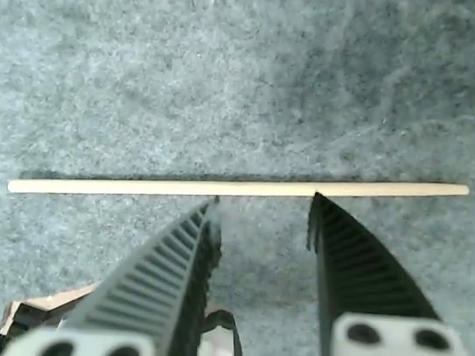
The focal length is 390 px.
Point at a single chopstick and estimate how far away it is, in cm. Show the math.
Pixel: (235, 187)
Edge pixels: (8, 186), (469, 190)
Size in pixels = √((469 − 8)² + (190 − 186)²) = 461 px
Actual size ≈ 20.0 cm
Depth = focal length × actual size / size in pixels = 390 × 20.0 / 461 = 16.9 cm
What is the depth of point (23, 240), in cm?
19.0
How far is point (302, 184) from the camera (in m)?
0.17
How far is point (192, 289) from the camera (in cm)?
9.3
